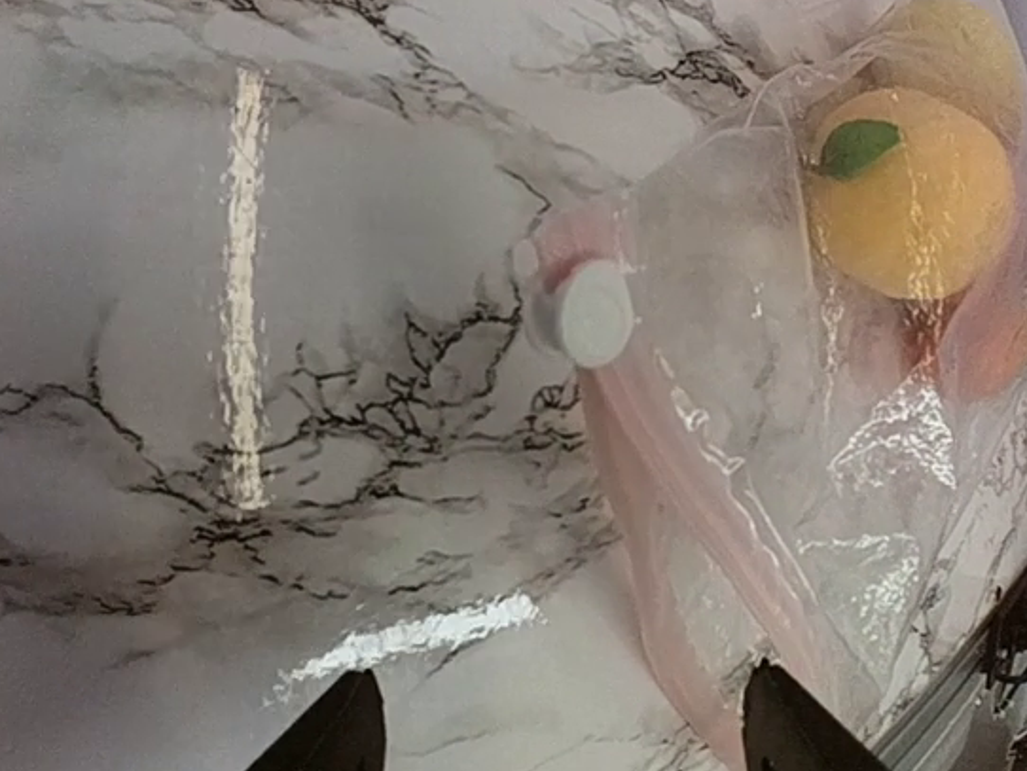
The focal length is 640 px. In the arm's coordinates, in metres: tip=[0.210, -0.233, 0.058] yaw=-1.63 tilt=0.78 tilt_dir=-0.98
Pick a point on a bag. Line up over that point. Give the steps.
Bag: pixel (800, 321)
Going straight down, the gripper lands at: (424, 616)
Error right in the picture ≈ 0.146 m
Error up in the picture ≈ 0.073 m
Picture right, in the arm's axes = (cos(yaw), sin(yaw)) = (cos(-1.63), sin(-1.63)) = (-0.059, -0.998)
Picture up, in the arm's axes = (-sin(yaw), cos(yaw)) = (0.998, -0.059)
Move = error right · picture right + error up · picture up = 0.146 · (-0.059, -0.998) + 0.073 · (0.998, -0.059) = (0.064, -0.150) m
New position = tip + move = (0.210, -0.233) + (0.064, -0.150) = (0.274, -0.383) m
Length of the move = √(0.064² + (-0.150)²) = 0.163 m
Lined up before moving (within 0.02 m)? 0.163 ≥ 0.02, so no
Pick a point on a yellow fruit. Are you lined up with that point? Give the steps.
Yellow fruit: pixel (914, 226)
Going straight down, the gripper lands at: (424, 616)
Error right in the picture ≈ 0.136 m
Error up in the picture ≈ 0.098 m
Picture right, in the arm's axes = (cos(yaw), sin(yaw)) = (cos(-1.63), sin(-1.63)) = (-0.059, -0.998)
Picture up, in the arm's axes = (-sin(yaw), cos(yaw)) = (0.998, -0.059)
Move = error right · picture right + error up · picture up = 0.136 · (-0.059, -0.998) + 0.098 · (0.998, -0.059) = (0.090, -0.142) m
New position = tip + move = (0.210, -0.233) + (0.090, -0.142) = (0.300, -0.375) m
Length of the move = √(0.090² + (-0.142)²) = 0.168 m
Lined up (within 0.02 m)? 0.168 ≥ 0.02, so no
